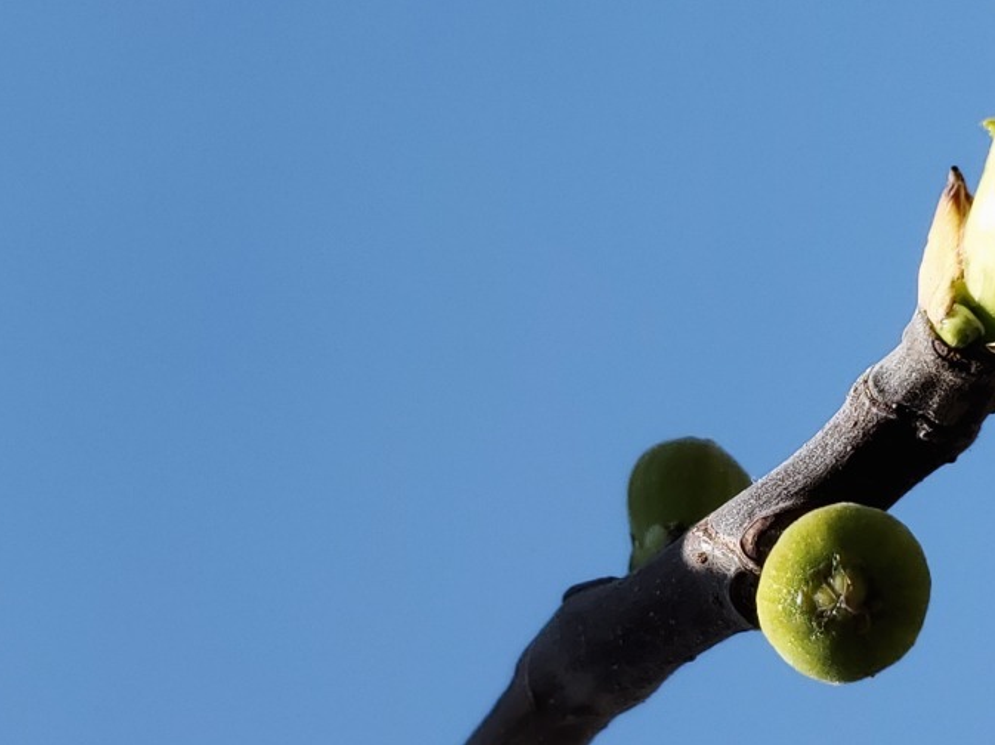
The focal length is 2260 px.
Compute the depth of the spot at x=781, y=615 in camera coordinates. 225 mm.
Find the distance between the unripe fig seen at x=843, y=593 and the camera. 220 mm.
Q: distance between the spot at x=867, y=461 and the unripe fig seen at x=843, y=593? Just about 17 mm.
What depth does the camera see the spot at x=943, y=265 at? 226 mm or so.
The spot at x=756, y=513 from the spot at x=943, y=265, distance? Roughly 34 mm.
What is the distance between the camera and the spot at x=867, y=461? Approximately 232 mm.
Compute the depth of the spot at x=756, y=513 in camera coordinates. Somewhere near 237 mm.
